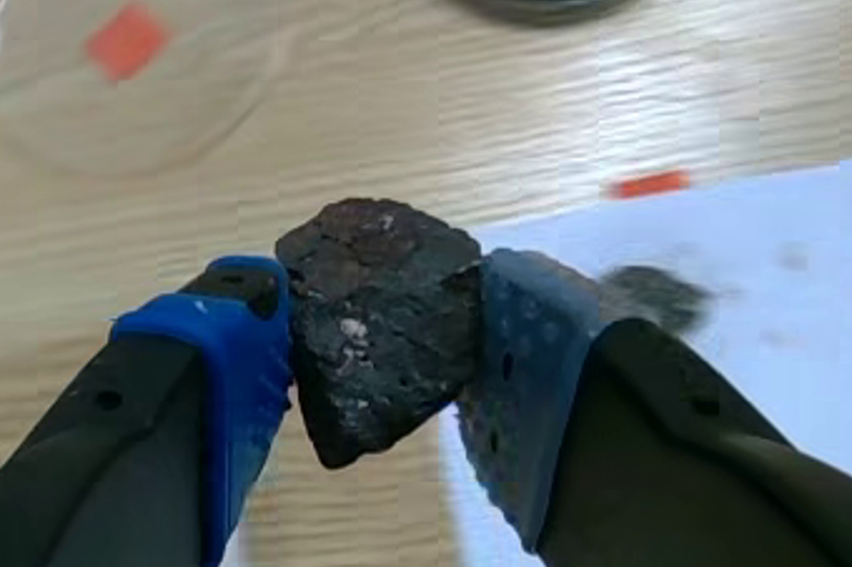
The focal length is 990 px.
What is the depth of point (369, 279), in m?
0.12
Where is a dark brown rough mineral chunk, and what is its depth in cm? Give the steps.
Position in the image: (382, 274)
Edge pixels: (370, 199), (403, 435)
Span in the image = √((403 - 370)² + (435 - 199)²) = 238 px
Actual span ≈ 3.2 cm
Distance from the camera = focal length × actual span / span in the image = 990 × 3.2 / 238 = 13.3 cm
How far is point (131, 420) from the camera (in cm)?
9.7
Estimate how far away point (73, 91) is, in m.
0.29
